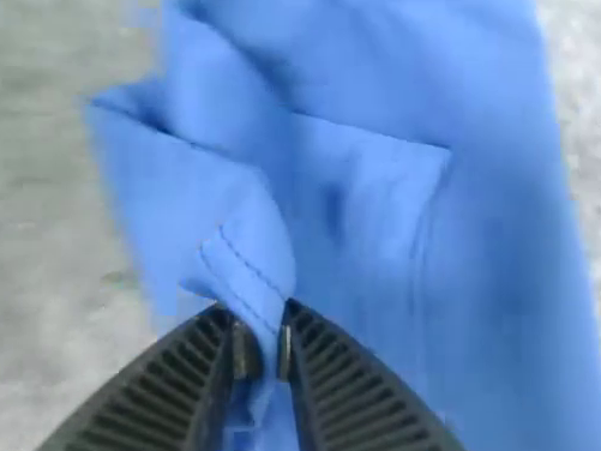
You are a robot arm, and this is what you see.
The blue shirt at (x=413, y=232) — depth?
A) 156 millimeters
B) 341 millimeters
A
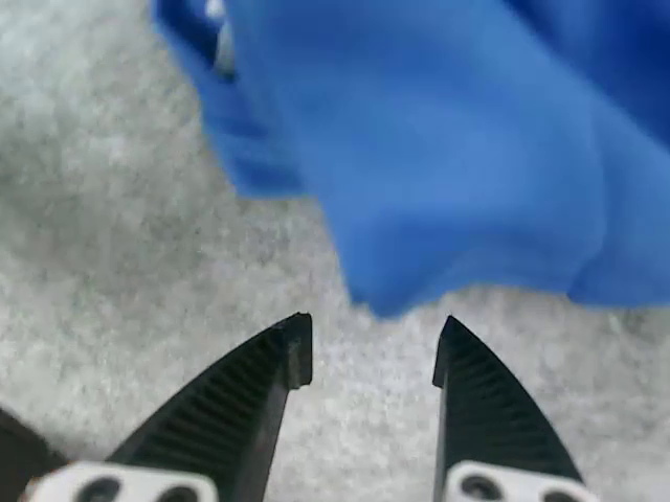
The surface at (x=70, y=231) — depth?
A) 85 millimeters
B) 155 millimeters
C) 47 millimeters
B
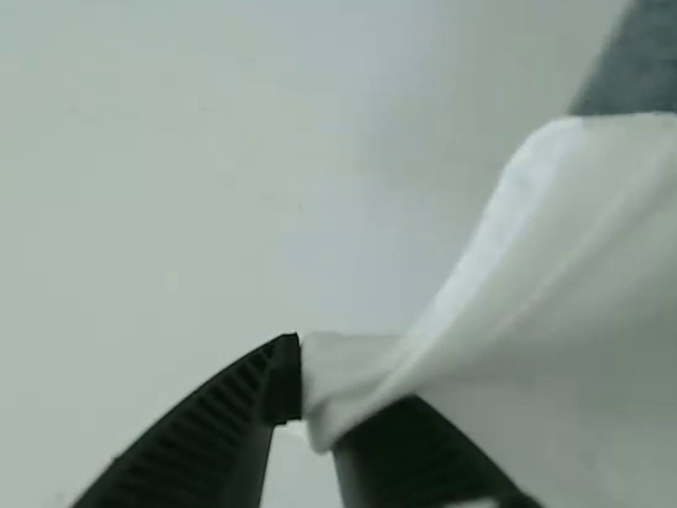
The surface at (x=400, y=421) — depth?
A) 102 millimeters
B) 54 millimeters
A
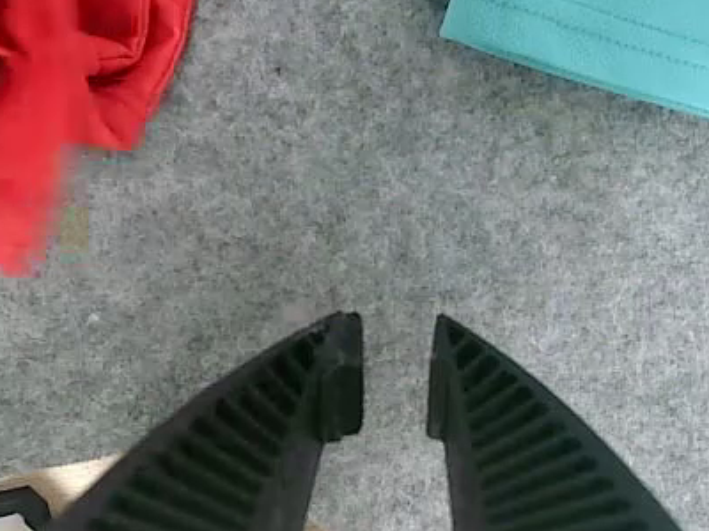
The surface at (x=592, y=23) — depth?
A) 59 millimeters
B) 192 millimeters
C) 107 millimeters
B
